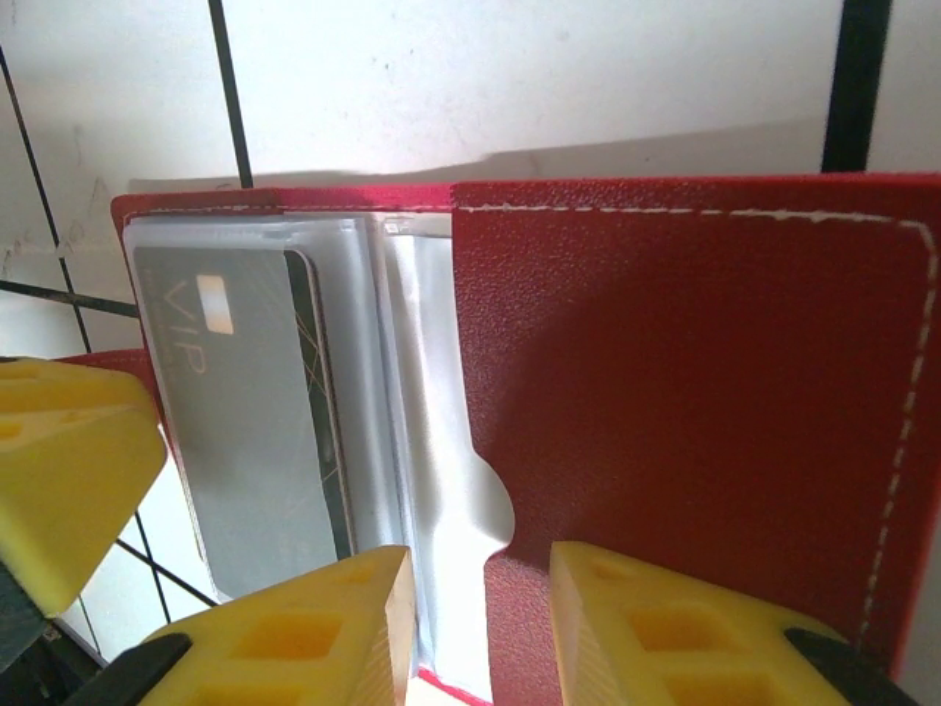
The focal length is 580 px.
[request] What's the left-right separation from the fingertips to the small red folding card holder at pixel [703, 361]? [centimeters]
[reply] Right: 2.4 cm.
